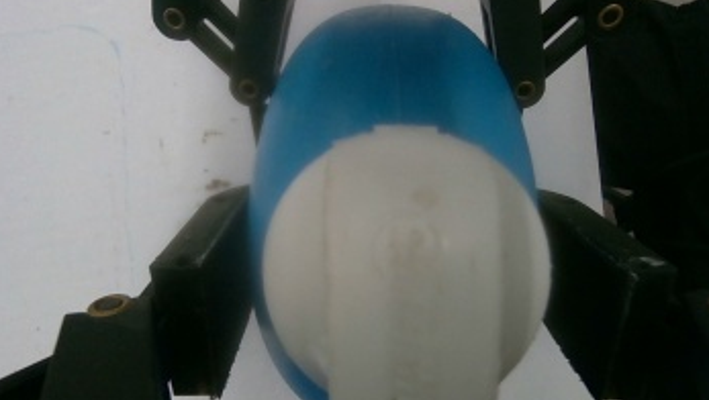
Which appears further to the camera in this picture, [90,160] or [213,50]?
[90,160]

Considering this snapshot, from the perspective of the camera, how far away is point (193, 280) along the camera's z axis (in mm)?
70

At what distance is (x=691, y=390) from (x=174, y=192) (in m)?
0.280

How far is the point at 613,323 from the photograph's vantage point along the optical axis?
0.230 feet

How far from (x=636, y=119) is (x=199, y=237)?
417mm

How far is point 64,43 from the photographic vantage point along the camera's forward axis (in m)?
0.297

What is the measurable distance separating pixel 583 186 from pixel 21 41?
0.383 m

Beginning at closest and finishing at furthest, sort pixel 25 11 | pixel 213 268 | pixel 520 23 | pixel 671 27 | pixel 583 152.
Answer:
pixel 213 268 → pixel 520 23 → pixel 583 152 → pixel 25 11 → pixel 671 27

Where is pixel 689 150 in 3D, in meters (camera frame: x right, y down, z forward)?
(0.285, -0.043, 0.381)

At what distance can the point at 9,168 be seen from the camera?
0.964 ft

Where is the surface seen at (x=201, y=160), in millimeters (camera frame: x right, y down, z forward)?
(-100, -26, 287)

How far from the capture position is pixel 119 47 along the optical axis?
295mm

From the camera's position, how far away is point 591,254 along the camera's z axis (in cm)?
7.6

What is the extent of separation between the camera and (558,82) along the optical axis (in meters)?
0.278

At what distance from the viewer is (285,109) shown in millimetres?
89

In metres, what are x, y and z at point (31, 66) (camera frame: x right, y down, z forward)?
(-0.221, -0.091, 0.297)

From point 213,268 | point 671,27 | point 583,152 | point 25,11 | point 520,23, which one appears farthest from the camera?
point 671,27

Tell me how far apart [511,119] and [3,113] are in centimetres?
34.6

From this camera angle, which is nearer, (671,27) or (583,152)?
(583,152)

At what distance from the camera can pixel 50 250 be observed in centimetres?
28.9

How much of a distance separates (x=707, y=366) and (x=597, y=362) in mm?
19

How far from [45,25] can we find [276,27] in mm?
287

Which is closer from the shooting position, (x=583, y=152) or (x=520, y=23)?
(x=520, y=23)
